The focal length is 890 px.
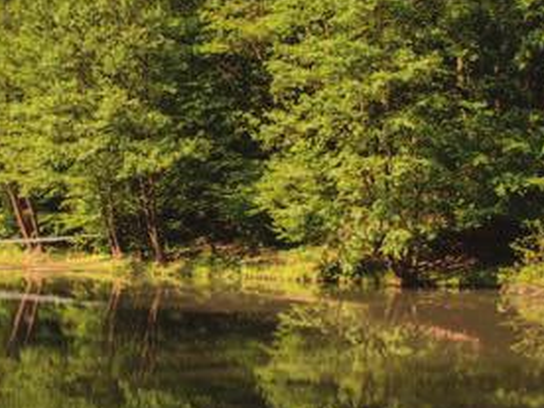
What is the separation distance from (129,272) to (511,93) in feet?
53.9

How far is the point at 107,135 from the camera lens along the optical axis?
3513cm

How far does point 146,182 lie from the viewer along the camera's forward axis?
37.3 meters

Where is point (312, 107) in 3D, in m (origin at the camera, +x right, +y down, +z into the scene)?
(1.33, -3.35, 32.04)

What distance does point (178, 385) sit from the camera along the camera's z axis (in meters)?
14.9

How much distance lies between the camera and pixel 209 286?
32594mm

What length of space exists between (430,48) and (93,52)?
45.0ft

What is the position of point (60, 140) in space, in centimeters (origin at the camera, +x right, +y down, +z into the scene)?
(-912, -274, 3784)

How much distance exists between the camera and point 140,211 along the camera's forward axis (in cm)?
3955

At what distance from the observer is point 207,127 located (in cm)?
3940

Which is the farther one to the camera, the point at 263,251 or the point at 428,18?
the point at 263,251

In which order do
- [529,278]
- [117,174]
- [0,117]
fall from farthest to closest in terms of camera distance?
[0,117], [117,174], [529,278]

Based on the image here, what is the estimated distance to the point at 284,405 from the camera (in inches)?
534

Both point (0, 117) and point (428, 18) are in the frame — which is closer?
point (428, 18)

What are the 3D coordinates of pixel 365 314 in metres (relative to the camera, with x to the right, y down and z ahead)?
(2.41, 2.91, 23.97)

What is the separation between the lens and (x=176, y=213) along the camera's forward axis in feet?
134

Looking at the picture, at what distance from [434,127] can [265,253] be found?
411 inches

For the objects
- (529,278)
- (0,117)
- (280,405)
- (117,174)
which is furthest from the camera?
(0,117)

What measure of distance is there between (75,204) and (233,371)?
2511 cm

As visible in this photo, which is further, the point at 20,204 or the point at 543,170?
the point at 20,204

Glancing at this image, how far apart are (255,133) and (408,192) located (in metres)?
9.43

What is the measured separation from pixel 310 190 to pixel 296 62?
6804mm

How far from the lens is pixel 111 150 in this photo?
1406 inches
